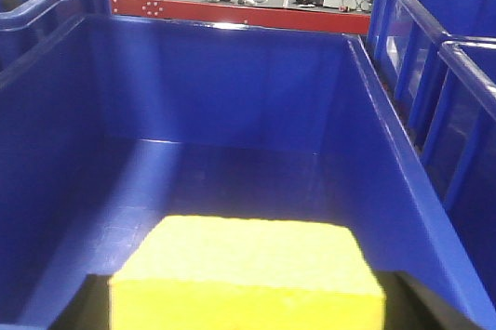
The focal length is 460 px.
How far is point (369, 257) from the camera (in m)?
0.398
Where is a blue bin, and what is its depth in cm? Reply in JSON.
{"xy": [474, 1], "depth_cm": 101.6}
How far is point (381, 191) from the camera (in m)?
0.379
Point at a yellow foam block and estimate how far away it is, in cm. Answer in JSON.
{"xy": [244, 317], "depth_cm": 7.6}
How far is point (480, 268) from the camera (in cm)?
47.5
